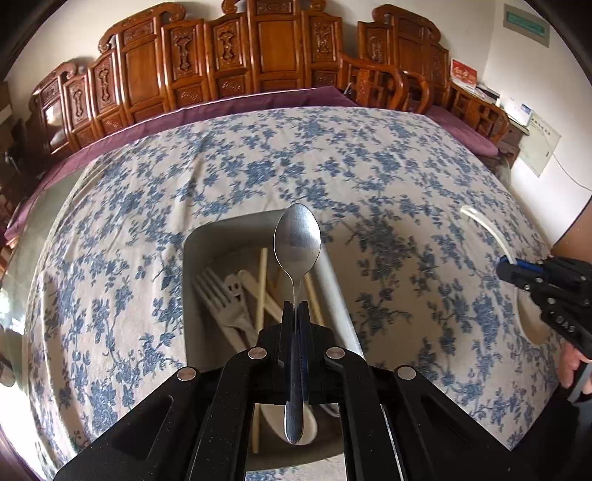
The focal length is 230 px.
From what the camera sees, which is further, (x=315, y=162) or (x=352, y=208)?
(x=315, y=162)

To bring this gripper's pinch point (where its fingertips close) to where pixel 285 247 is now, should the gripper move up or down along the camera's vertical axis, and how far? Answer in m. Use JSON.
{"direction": "up", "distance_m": 0.038}

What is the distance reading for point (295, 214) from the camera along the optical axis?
0.16m

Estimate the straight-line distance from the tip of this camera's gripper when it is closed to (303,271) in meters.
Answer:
0.03

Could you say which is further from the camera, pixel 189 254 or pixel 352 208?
pixel 352 208

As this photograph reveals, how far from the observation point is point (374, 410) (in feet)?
0.17

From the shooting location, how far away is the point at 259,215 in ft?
0.70

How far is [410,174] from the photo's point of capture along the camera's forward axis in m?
0.35

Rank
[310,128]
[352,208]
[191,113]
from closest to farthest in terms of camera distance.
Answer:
[352,208] → [310,128] → [191,113]

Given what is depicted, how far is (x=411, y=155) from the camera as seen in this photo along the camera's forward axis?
0.39m

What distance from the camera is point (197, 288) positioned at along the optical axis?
0.19 metres

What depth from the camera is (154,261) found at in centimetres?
24.2

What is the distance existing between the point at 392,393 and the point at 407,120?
0.70 m

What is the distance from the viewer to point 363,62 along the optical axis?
2.273 ft

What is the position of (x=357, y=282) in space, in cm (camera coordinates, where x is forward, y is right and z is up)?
(23.3, 6.6, -3.3)

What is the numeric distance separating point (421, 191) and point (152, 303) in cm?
41.4

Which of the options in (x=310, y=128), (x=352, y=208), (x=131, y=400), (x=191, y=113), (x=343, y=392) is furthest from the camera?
(x=191, y=113)

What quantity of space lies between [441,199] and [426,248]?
12.7cm

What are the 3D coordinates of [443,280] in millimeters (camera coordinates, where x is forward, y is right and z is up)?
(234, 180, -34)

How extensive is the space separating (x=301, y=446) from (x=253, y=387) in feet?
0.45

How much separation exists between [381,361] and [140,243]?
1.047 feet

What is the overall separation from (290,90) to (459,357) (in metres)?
1.18

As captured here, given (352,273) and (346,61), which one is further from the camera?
(346,61)

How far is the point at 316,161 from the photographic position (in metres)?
0.36

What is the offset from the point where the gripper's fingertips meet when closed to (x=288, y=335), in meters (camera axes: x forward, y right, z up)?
(-0.038, -0.003, -0.001)

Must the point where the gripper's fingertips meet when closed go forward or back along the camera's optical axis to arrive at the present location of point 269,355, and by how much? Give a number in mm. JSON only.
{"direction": "back", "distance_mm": 52}

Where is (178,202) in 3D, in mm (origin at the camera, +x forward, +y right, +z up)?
(296, -171, 72)
